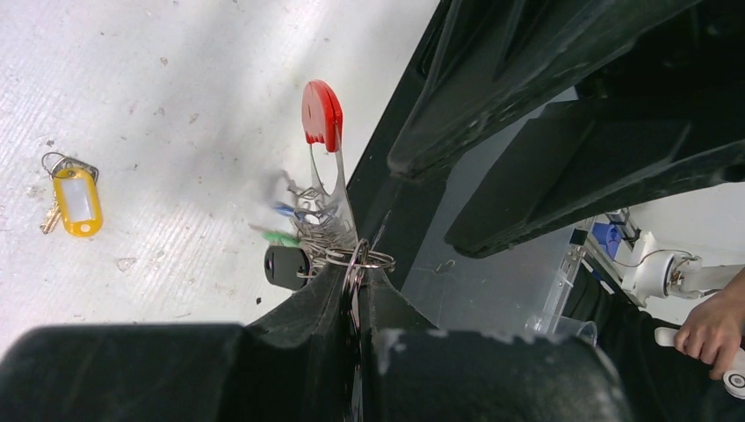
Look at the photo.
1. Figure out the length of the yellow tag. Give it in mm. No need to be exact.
47 mm
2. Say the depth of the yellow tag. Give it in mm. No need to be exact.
257 mm
